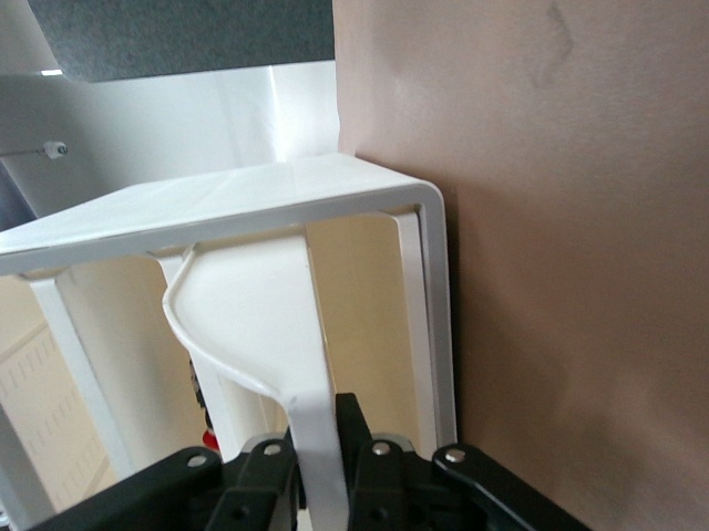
Prompt: How far away from the viewer does pixel (431, 396) sit?
Response: 29.1 cm.

Prompt: What's the z-distance of pixel (234, 332) from the camera?
Response: 15.4 cm.

Prompt: From the camera's viewpoint, is the white lip at (302, 365) closer in than pixel (686, 261)?
Response: No.

Prompt: If I drew a straight line from pixel (431, 396) to pixel (406, 184), how long would it be?
Response: 14.6 cm.

Prompt: distance camera pixel (565, 175)
Response: 14.3 cm.

Prompt: What's the front-to-back distance from pixel (615, 401) to pixel (478, 418), relative to the camera?
Response: 12.7 cm.

Prompt: Quick one: depth of pixel (406, 184)?
Response: 23.6 cm.

